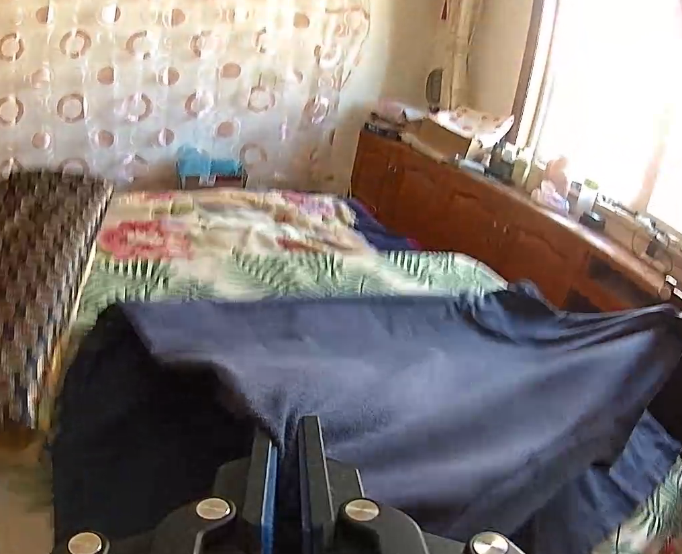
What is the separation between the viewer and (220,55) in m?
1.729

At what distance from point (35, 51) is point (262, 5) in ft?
3.533

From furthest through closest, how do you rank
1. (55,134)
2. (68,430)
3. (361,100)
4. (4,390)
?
(361,100) > (55,134) > (68,430) > (4,390)

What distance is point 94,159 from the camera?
165.2 cm

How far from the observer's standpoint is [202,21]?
160.7 centimetres

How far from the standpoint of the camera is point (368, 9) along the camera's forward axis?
1.929m

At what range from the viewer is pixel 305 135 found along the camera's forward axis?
2107 millimetres

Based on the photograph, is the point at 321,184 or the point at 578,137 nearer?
the point at 578,137

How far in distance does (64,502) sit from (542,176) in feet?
6.224

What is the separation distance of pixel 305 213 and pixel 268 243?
298mm

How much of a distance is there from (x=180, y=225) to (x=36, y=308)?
0.935m

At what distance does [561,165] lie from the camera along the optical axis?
1.585m

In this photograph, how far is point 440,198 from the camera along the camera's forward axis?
183.8cm

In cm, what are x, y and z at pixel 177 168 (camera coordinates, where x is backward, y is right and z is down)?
(-187.7, -77.6, -55.0)

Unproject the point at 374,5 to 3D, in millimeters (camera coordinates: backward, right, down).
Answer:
(-1931, 227, -1498)

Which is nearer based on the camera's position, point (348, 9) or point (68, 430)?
point (68, 430)

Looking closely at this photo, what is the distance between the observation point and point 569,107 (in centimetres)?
168.4

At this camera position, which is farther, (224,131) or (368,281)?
(224,131)

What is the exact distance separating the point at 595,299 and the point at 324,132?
5.086 feet

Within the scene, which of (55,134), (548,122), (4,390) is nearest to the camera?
(4,390)

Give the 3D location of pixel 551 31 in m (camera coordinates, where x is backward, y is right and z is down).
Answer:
(-1.646, 1.091, -1.263)

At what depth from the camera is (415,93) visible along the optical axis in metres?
2.289

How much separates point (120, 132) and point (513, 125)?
6.194ft
